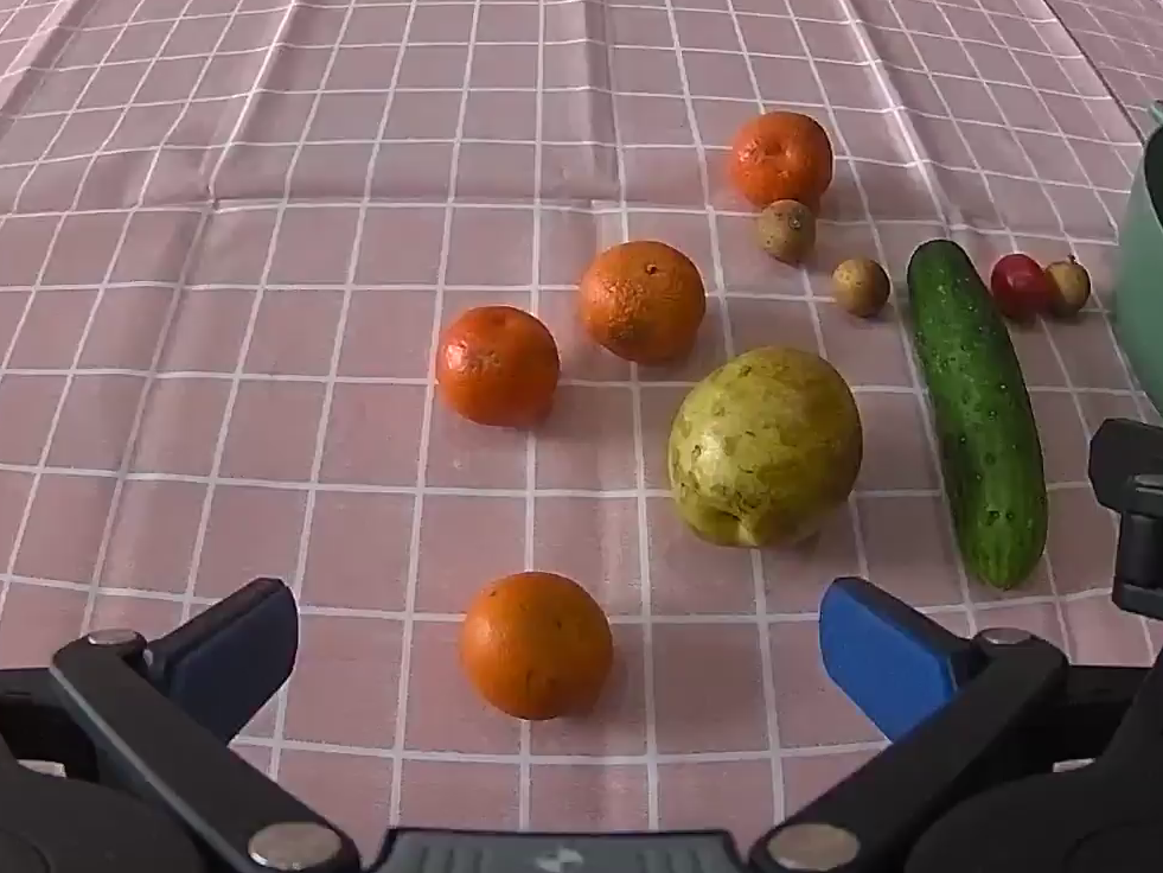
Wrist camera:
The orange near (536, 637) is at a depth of 24 centimeters.
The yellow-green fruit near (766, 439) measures 6 centimeters across.
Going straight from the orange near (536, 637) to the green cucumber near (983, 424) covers 18 centimeters.
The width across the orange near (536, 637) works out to 4 centimeters.
